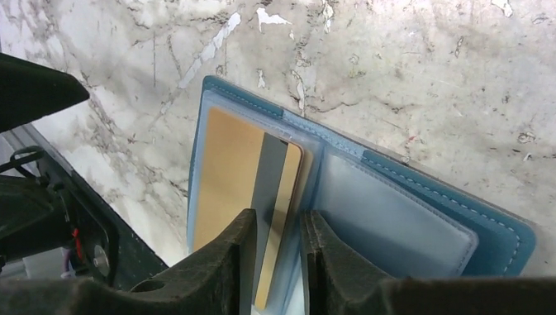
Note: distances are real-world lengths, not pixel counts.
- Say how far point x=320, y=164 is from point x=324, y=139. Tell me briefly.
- 0.4 in
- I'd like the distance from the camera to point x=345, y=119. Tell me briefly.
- Close to 5.3 in.
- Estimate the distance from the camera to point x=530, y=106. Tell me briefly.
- Roughly 3.7 in.
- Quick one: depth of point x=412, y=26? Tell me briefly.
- Close to 4.4 in.
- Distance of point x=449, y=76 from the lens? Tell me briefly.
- Roughly 4.2 in.
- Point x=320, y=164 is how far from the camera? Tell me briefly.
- About 5.5 in from the camera.
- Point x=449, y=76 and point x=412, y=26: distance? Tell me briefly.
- 0.8 in
